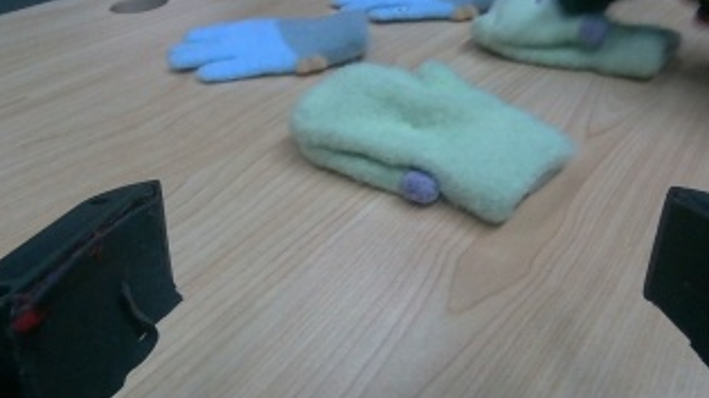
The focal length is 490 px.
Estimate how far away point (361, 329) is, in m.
0.152
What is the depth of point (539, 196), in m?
0.200
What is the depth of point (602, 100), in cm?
26.0
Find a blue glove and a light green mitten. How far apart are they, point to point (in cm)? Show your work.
Blue glove: at (262, 46), depth: about 31.3 cm
Light green mitten: at (413, 133), depth: about 20.4 cm
Offset in the image plane: about 10.9 cm
Depth offset = 31.3 - 20.4 = 10.9 cm
Total distance = sqrt(offset in the image plane^2 + depth offset^2) = sqrt(10.9^2 + 10.9^2) = 15.4 cm
